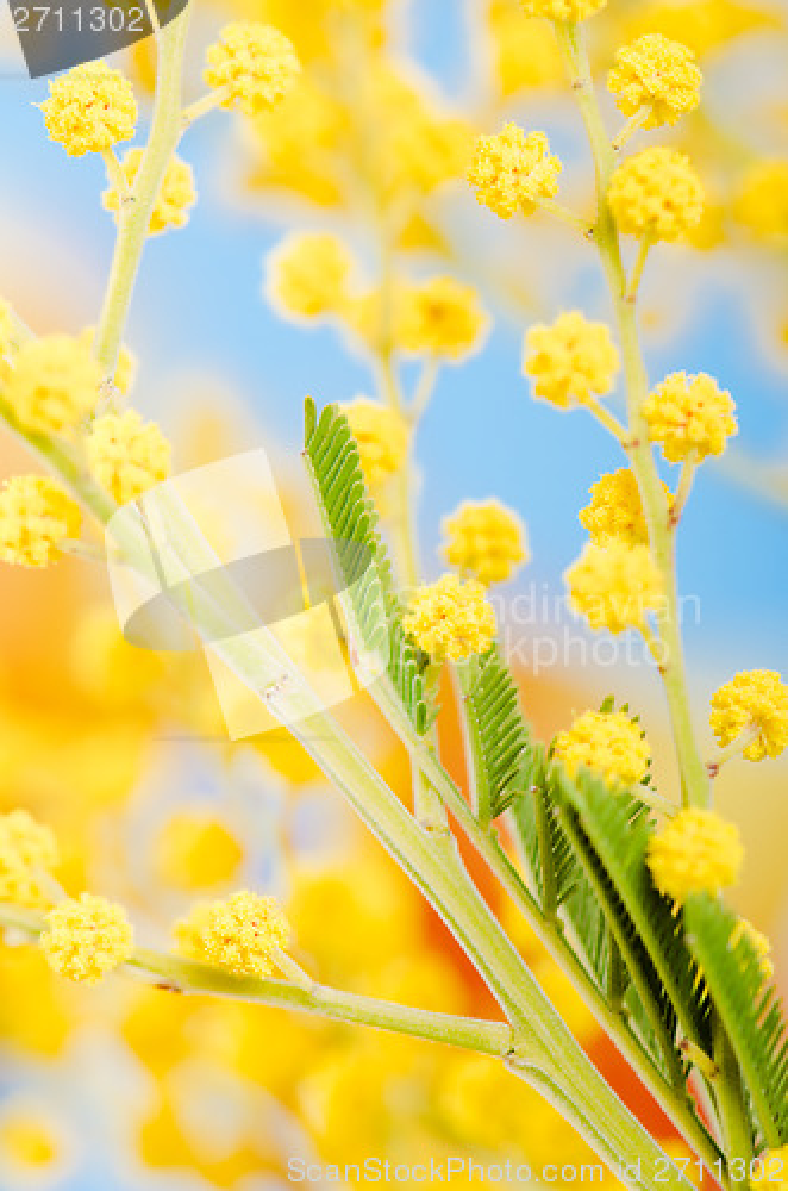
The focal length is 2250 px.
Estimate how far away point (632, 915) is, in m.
0.15
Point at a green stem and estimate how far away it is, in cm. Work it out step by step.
Position in the image: (636, 432)
Edge pixels: (579, 32), (701, 803)
Apparent size = sqrt((701 - 579)^2 + (803 - 32)^2) = 781 px
True size: about 5.4 cm
Distance from the camera = focal length * true size / apparent size = 2250 * 5.4 / 781 = 15.6 cm
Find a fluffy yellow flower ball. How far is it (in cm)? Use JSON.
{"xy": [236, 934], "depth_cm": 15.9}
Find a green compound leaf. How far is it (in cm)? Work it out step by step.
Position in the image: (363, 565)
Edge pixels: (310, 398), (420, 734)
Apparent size = sqrt((420 - 310)^2 + (734 - 398)^2) = 354 px
True size: about 2.5 cm
Distance from the camera = focal length * true size / apparent size = 2250 * 2.5 / 354 = 15.9 cm
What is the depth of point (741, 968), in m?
0.15
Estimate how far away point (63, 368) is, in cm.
14.1
